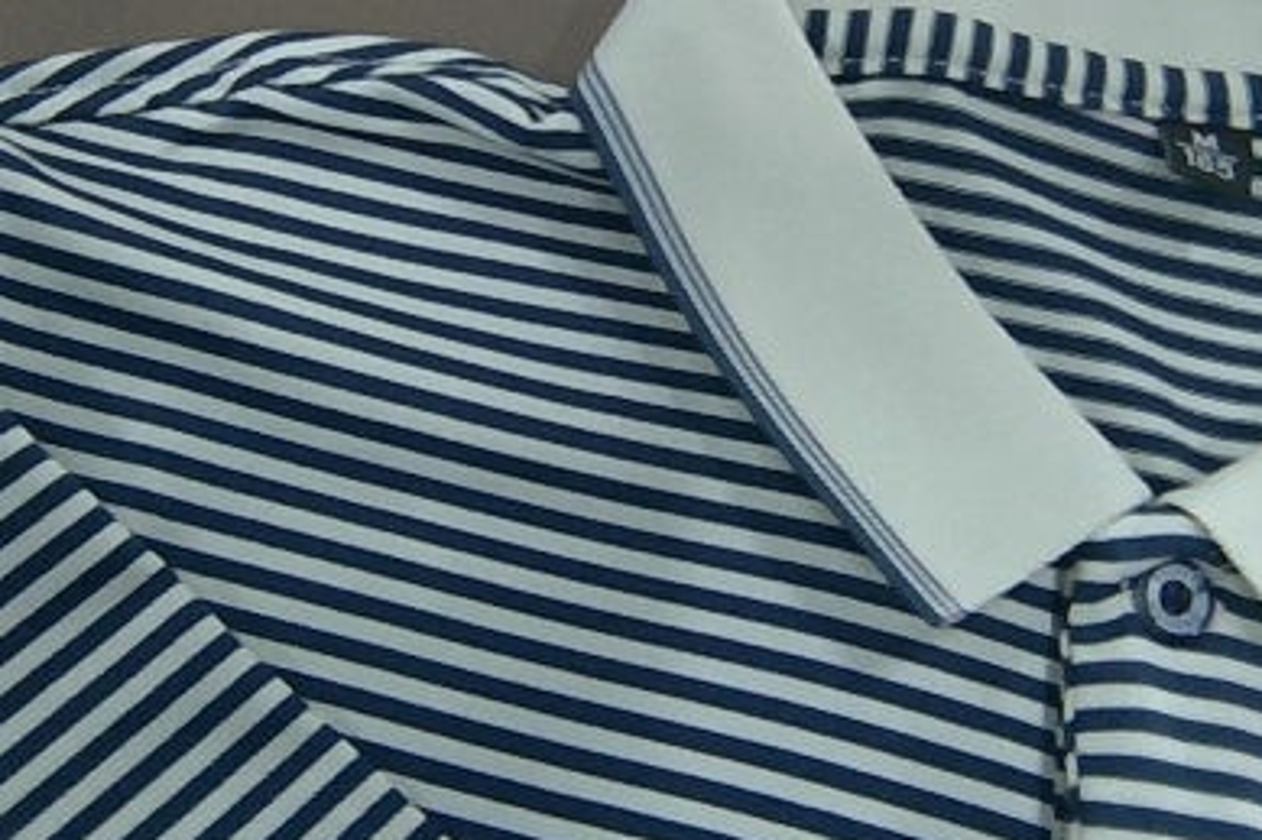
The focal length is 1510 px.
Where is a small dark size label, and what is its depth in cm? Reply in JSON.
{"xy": [1211, 154], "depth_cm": 24.3}
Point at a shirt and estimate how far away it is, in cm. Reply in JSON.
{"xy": [887, 494], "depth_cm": 21.8}
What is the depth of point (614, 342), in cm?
23.2
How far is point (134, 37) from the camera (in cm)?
25.3
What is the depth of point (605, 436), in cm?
22.5
